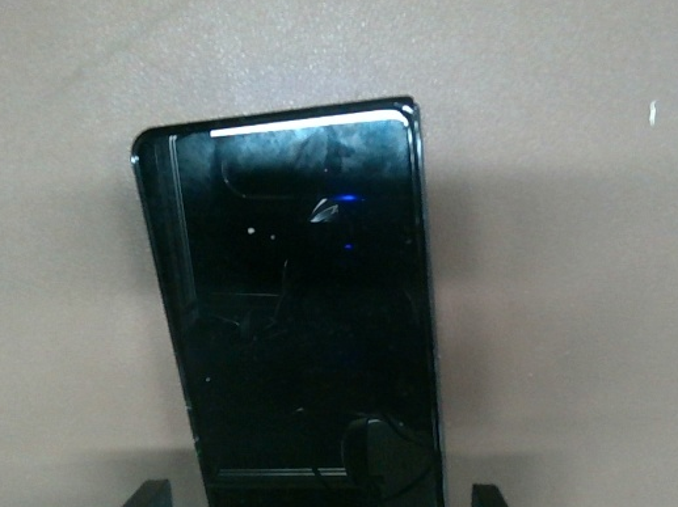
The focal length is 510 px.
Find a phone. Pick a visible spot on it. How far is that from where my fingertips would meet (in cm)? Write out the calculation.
Where the fingertips would meet: at (326, 495), depth ≈ 16.4 cm
Phone: at (303, 349), depth ≈ 13.6 cm
Forward = object depth − fingertip depth = 13.6 − 16.4 = -2.8 cm
Right of the fingertips ≈ -0.4 cm
Down from the fingertips ≈ -5.0 cm
Total distance = √(forward² + right² + down²) = √((-2.8)² + (-0.4)² + (-5.0)²) = 5.7 cm
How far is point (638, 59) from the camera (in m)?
0.126
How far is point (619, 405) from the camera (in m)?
0.154
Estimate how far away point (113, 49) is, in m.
0.124
